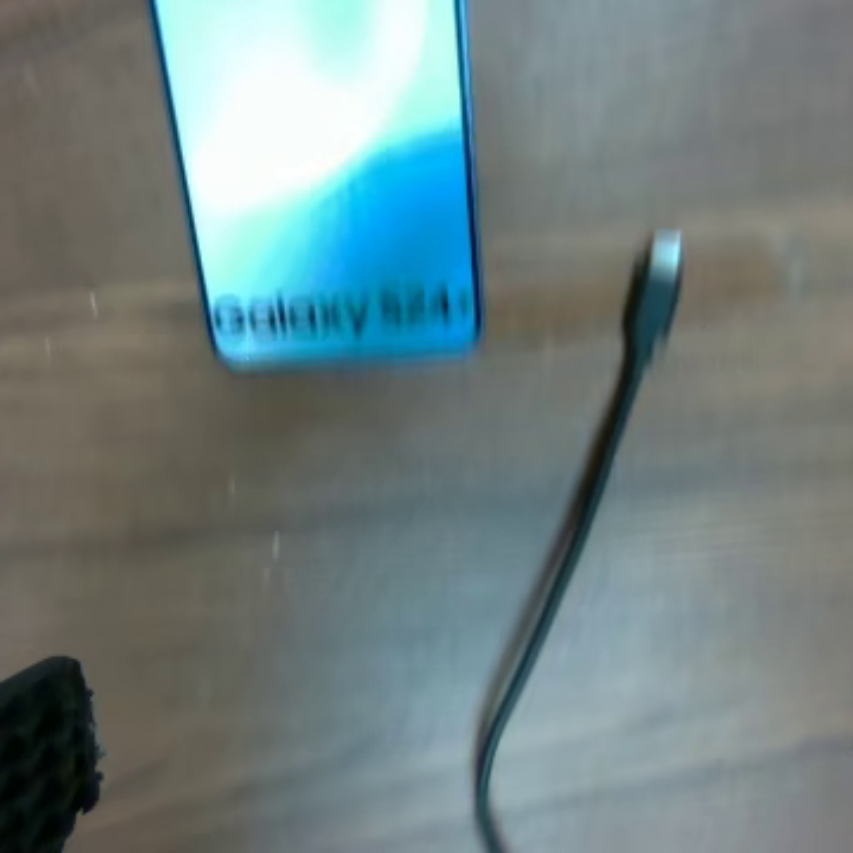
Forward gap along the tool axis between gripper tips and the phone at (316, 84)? Roughly 134 mm.
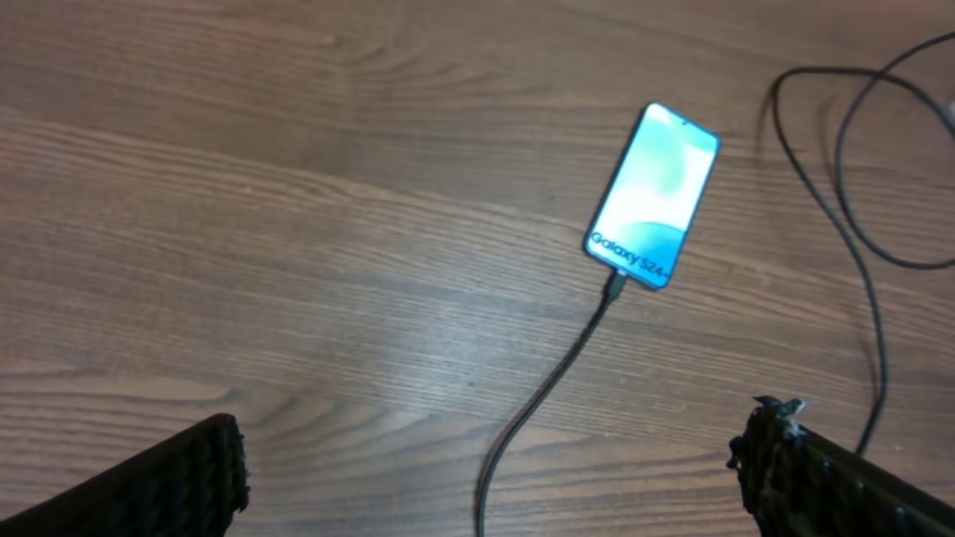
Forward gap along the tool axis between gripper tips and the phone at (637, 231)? Roughly 297 mm.
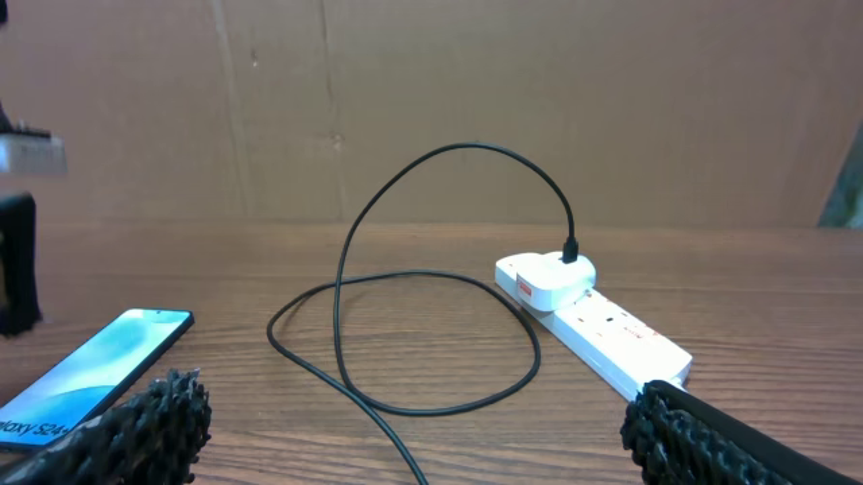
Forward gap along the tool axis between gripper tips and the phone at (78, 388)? Roughly 187 mm.
